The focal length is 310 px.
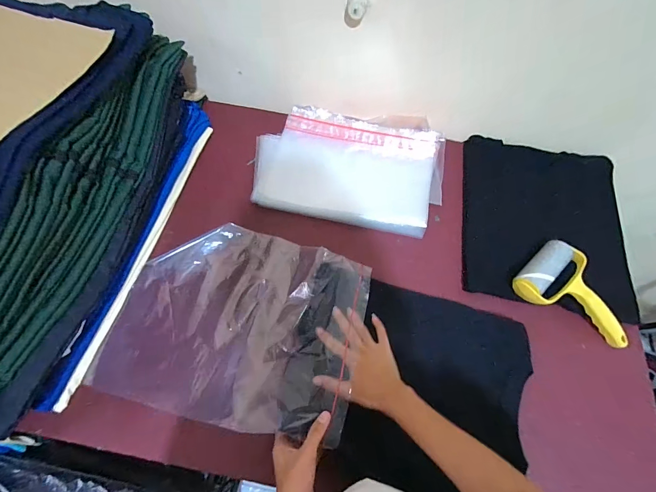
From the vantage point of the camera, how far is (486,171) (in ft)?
2.204

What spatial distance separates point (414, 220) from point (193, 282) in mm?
393

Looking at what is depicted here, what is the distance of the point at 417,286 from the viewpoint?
1.797 ft

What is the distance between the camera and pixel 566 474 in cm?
47.9

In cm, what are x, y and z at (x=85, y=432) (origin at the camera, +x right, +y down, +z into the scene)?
(-32.7, 25.2, 42.3)

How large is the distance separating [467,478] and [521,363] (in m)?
0.193

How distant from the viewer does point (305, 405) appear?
1.284 feet

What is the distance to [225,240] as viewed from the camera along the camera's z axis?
0.552 meters

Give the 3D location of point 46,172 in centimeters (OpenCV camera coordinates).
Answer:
(-31.5, -8.2, 35.0)

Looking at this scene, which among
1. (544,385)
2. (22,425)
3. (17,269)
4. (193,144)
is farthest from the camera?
(193,144)

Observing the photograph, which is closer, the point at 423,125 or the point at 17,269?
the point at 17,269

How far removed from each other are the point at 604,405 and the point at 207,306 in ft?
2.082

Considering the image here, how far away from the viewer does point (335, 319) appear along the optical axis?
0.479 m

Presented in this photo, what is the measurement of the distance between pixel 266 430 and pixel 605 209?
696mm

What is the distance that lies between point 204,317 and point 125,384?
13.7 cm

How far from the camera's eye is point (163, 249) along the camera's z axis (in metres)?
0.541

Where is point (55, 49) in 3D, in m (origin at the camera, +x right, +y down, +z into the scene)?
(-0.500, -0.360, 0.573)

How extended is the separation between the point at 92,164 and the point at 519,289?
63.8 cm

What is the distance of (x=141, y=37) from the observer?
17.50 inches

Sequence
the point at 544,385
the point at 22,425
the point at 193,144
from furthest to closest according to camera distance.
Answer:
the point at 193,144
the point at 544,385
the point at 22,425

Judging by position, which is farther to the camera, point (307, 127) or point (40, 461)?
point (307, 127)

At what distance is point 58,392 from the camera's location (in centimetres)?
41.9
